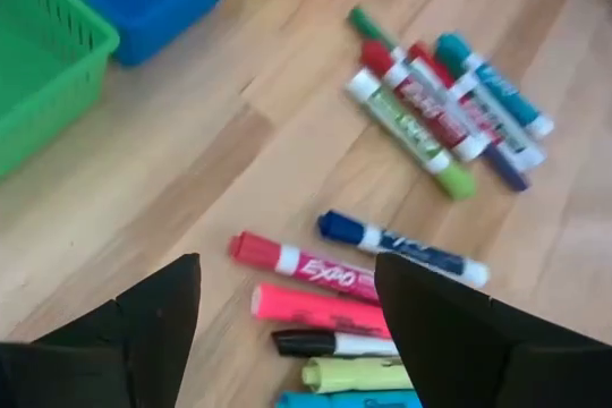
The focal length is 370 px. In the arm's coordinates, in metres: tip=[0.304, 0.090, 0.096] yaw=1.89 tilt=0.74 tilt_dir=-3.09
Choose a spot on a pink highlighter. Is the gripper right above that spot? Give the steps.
Pink highlighter: pixel (285, 305)
Where the gripper would land: (231, 306)
Offset right in the image: about 0.028 m
Offset up in the image: about 0.000 m
Image right, in the arm's axes = (cos(yaw), sin(yaw)) = (cos(1.89), sin(1.89)) = (-0.314, 0.949)
Image up, in the arm's axes = (-sin(yaw), cos(yaw)) = (-0.949, -0.314)
Move = offset right * image right + offset up * image up = 0.028 * (-0.314, 0.949) + 0.000 * (-0.949, -0.314) = (-0.009, 0.027) m
New position = tip + move = (0.304, 0.090) + (-0.009, 0.027) = (0.295, 0.117) m
Distance to move = sqrt((-0.009)^2 + 0.027^2) = 0.028 m
Lined up (within 0.02 m)? 0.028 >= 0.02, so no
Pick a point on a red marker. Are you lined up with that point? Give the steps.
Red marker: pixel (443, 122)
Where the gripper would land: (231, 306)
Offset right in the image: about 0.155 m
Offset up in the image: about 0.136 m
Image right, in the arm's axes = (cos(yaw), sin(yaw)) = (cos(1.89), sin(1.89)) = (-0.314, 0.949)
Image up, in the arm's axes = (-sin(yaw), cos(yaw)) = (-0.949, -0.314)
Move = offset right * image right + offset up * image up = 0.155 * (-0.314, 0.949) + 0.136 * (-0.949, -0.314) = (-0.178, 0.104) m
New position = tip + move = (0.304, 0.090) + (-0.178, 0.104) = (0.126, 0.194) m
Distance to move = sqrt((-0.178)^2 + 0.104^2) = 0.206 m
Lined up (within 0.02 m)? 0.206 >= 0.02, so no
